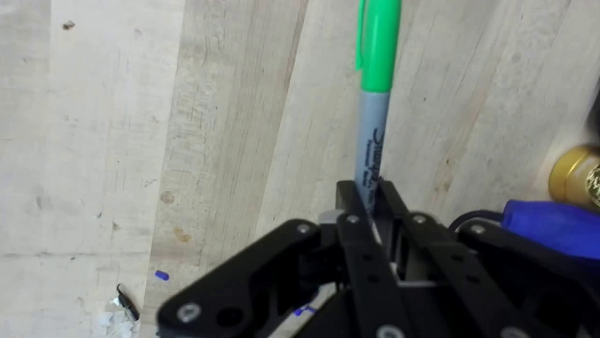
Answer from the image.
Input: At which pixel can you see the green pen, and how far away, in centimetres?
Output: x=375, y=98, 15.2 cm
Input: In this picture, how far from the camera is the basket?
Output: not visible
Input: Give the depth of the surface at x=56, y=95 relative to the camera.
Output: 28.3 cm
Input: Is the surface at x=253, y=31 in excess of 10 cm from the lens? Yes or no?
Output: yes
